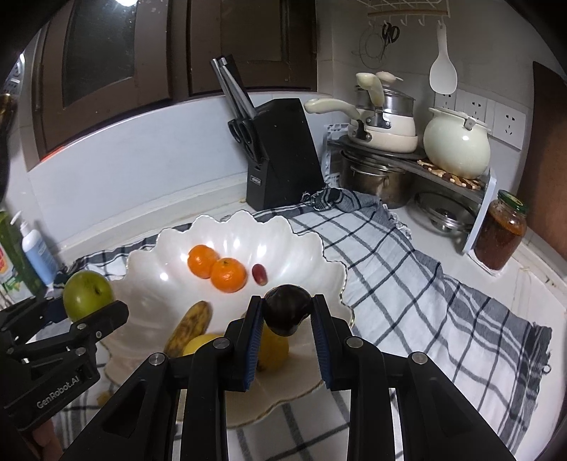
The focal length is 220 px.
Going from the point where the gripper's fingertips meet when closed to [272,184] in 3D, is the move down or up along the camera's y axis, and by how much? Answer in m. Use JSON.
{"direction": "up", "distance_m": 0.150}

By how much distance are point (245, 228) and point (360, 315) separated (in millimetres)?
200

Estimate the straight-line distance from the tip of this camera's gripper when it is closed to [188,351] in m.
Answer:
0.11

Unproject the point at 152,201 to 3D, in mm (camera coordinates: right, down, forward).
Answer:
(-290, -92, 403)

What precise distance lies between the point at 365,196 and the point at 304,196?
0.13 meters

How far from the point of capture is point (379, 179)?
0.43 meters

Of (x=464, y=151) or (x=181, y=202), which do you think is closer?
(x=464, y=151)

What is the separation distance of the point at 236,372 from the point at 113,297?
0.434 ft

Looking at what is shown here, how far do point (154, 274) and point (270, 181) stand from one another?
0.26 meters

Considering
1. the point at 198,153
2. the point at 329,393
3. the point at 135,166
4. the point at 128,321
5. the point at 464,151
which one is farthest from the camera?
the point at 198,153

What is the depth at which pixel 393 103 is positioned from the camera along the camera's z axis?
349 millimetres

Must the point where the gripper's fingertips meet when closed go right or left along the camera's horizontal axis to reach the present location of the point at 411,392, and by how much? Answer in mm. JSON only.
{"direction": "right", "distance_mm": 38}

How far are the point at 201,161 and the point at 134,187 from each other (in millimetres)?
158

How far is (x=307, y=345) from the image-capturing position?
0.20 meters

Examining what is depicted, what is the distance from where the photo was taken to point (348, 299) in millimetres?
275

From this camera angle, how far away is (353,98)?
50.1cm

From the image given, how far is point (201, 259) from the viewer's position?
0.914ft

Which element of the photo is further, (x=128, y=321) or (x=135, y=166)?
(x=135, y=166)

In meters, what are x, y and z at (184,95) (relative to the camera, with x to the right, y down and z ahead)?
(-0.228, -0.331, 0.366)

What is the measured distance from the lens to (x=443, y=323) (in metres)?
0.22

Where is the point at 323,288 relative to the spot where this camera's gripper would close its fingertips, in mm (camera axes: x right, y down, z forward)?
(40, 13, 109)

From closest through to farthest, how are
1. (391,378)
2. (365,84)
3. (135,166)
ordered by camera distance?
(391,378)
(365,84)
(135,166)

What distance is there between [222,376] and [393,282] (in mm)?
289

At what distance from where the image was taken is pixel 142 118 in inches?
11.88

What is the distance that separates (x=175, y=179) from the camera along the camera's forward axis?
411 mm

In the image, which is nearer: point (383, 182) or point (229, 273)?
point (229, 273)

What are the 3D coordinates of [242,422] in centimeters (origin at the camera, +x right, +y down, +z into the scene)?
(-2.8, 11.5, 10.4)
